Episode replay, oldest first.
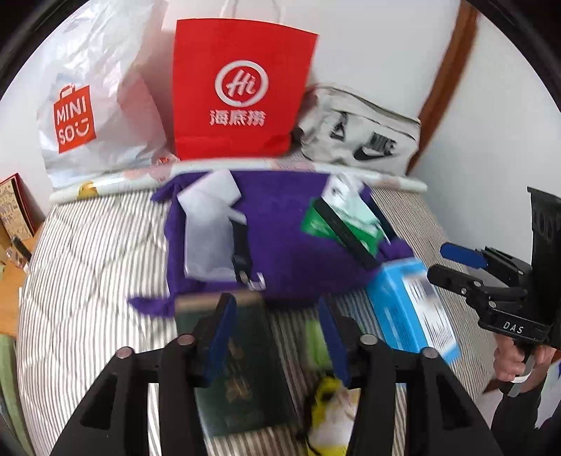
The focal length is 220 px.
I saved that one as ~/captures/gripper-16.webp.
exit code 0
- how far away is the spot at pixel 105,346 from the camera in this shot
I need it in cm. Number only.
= 16.2
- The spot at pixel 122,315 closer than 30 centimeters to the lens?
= yes
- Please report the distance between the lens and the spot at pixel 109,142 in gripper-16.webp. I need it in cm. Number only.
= 22.3
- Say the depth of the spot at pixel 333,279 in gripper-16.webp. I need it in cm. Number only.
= 27.6
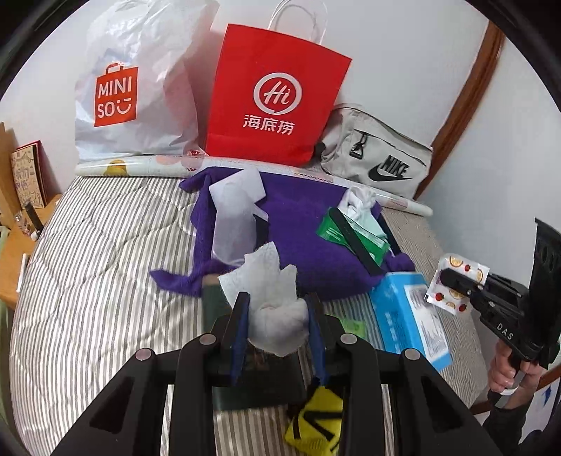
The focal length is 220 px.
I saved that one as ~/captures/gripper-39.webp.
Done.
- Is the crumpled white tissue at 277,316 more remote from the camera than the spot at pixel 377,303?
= no
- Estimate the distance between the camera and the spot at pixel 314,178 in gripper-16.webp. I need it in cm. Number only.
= 35.9
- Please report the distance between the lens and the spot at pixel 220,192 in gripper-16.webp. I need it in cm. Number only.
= 27.2
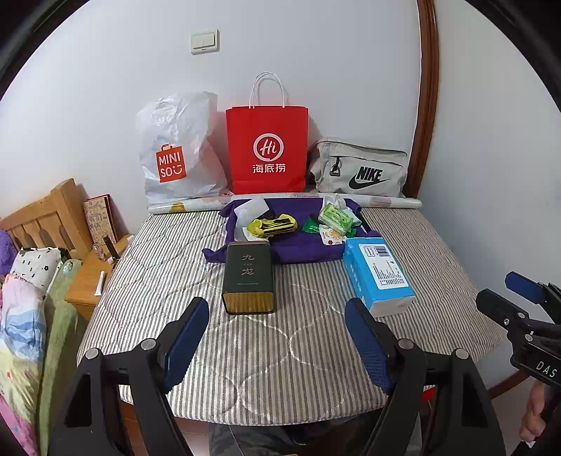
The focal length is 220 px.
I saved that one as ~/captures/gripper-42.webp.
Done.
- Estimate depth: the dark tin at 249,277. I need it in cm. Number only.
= 32.7
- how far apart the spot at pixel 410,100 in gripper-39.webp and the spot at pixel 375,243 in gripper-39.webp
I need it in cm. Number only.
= 48.4
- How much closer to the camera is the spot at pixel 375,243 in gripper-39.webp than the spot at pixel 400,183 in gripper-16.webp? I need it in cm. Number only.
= 12.0
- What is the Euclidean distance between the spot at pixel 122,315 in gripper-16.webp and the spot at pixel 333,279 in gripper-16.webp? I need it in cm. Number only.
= 26.9
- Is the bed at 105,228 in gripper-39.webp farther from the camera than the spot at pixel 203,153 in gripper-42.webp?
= no
